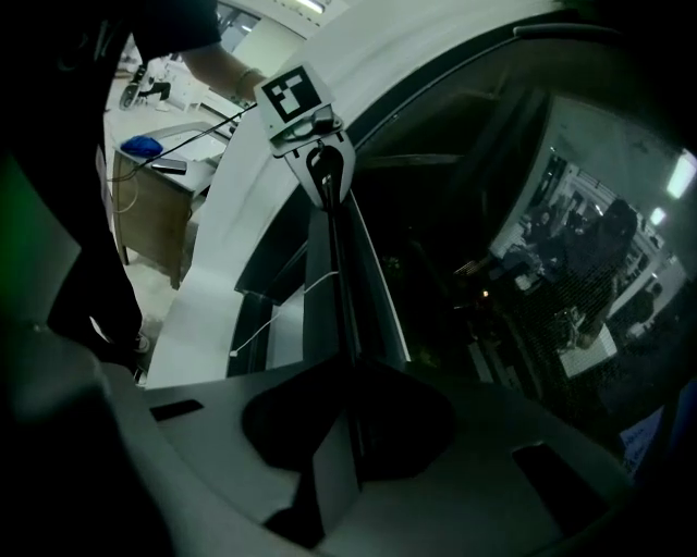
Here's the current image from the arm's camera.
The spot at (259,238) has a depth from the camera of 55.4 centimeters.
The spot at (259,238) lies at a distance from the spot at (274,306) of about 38.3 centimeters.
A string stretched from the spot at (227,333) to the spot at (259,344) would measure 15.9 centimeters.
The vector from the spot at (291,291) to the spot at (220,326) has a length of 37.2 centimeters.
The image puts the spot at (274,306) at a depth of 79.3 centimeters.
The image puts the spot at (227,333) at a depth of 62.0 centimeters.
